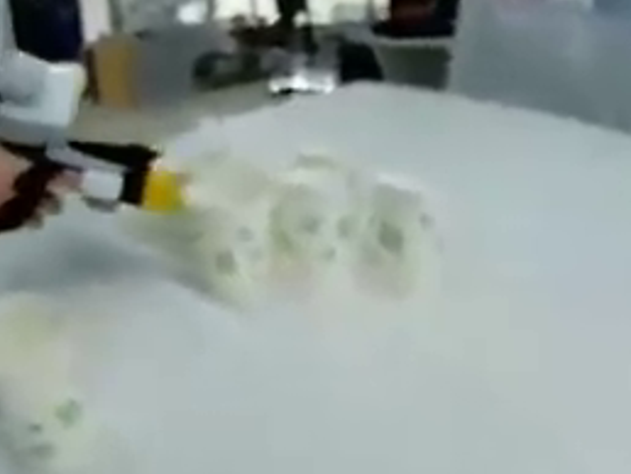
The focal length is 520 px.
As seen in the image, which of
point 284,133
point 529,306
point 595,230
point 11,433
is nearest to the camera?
point 11,433

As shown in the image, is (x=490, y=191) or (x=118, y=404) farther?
(x=490, y=191)

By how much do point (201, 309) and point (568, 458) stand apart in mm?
274

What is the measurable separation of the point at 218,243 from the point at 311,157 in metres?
0.121

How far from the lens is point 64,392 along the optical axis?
228 millimetres

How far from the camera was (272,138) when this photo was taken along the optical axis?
826 mm

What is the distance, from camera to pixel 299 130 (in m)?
0.866

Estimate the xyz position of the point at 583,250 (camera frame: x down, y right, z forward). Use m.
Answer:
(0.006, 0.264, 0.464)

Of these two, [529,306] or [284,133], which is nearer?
[529,306]

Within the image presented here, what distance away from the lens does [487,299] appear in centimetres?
38.8

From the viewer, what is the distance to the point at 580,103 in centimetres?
100.2

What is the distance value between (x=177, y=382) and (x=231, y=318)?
7.4 cm

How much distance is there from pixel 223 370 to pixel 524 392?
0.628 ft

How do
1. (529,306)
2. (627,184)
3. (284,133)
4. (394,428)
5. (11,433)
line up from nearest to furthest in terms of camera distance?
(11,433) < (394,428) < (529,306) < (627,184) < (284,133)

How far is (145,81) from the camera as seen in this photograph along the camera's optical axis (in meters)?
5.028

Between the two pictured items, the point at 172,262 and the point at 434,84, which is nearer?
the point at 172,262

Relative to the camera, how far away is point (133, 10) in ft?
16.508

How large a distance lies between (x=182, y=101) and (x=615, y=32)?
15.638 ft

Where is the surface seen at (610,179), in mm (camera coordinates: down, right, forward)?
(-95, 427, 666)

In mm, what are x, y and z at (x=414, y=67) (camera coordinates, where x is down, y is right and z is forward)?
(-686, 403, 1989)

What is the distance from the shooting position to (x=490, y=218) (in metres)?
0.529

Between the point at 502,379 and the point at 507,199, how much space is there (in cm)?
32.2

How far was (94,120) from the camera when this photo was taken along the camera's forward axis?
477.0 cm
